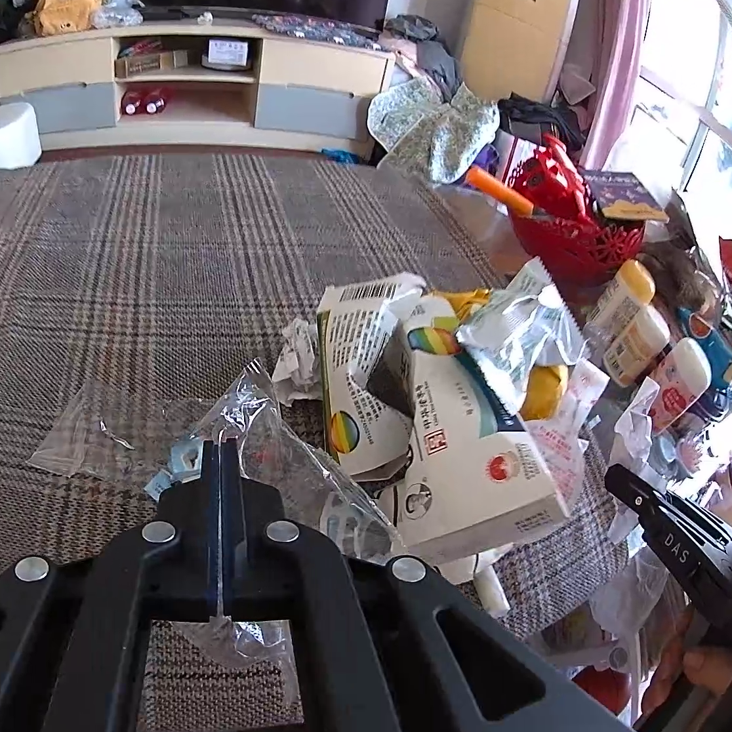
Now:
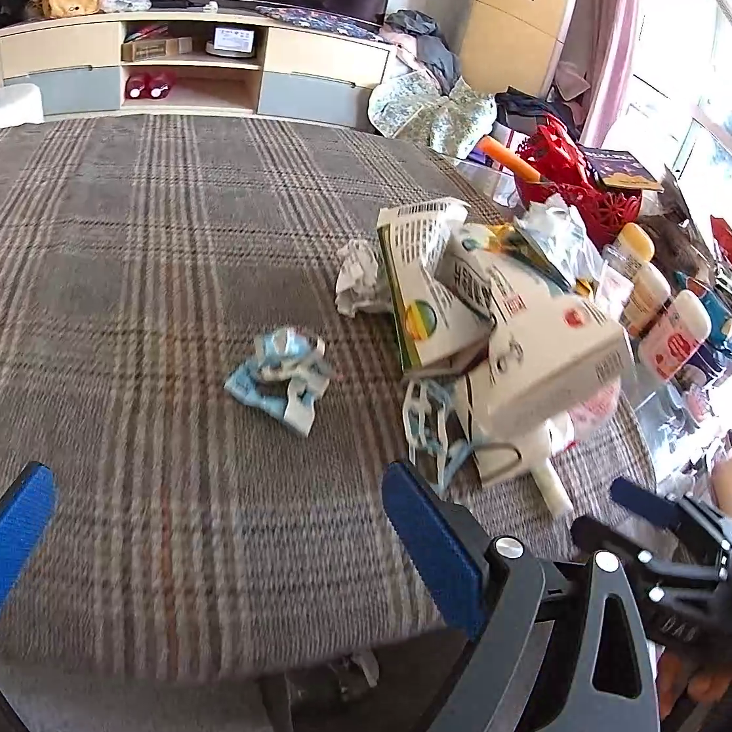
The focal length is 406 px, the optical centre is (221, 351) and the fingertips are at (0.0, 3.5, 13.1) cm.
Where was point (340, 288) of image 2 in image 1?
[277, 379]
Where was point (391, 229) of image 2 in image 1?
[329, 319]
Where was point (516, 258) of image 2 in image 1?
[461, 363]
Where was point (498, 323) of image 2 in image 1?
[414, 458]
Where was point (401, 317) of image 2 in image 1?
[328, 423]
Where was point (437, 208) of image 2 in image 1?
[384, 293]
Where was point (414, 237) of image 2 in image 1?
[348, 335]
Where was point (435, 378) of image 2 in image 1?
[359, 484]
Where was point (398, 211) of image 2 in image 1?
[342, 294]
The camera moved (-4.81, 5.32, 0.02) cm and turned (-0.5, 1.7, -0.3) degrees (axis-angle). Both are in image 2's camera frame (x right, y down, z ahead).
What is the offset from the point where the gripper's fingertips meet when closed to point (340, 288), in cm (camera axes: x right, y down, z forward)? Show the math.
In image 1: (277, 379)
Lens distortion: small
Corrected for the turn = (277, 379) rotated by (0.5, -1.7, 0.3) degrees = (265, 376)
Parallax in y = 376 - 288 = 88 px
Pixels from centre = 376 - 351 = 25 px
Depth = (focal length * move down - pixels from centre * move ahead) / parallax = (406 * 5.32 - 25 * 0.02) / 88 = (2159.92 - 0.5) / 88 = 2159.42 / 88 = 24.5 cm
Right of the camera ~ 7.5 cm
Down from the camera ~ -3.9 cm
Offset = (right, down, depth) - fingertips = (7.5, -3.9, 24.5) - (0.0, 3.5, 13.1) = (7.5, -7.4, 11.4) cm
Would the fingertips close on that exact spot? no
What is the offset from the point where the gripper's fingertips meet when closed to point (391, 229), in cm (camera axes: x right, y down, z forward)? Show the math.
In image 1: (329, 319)
Lens distortion: too large to triangulate
Depth by eye ~ 22.0 cm
Right of the camera ~ 10.2 cm
Down from the camera ~ -7.3 cm
Offset = (right, down, depth) - fingertips = (10.2, -7.3, 22.0) - (0.0, 3.5, 13.1) = (10.2, -10.8, 8.9) cm
Would the fingertips close on that exact spot? no
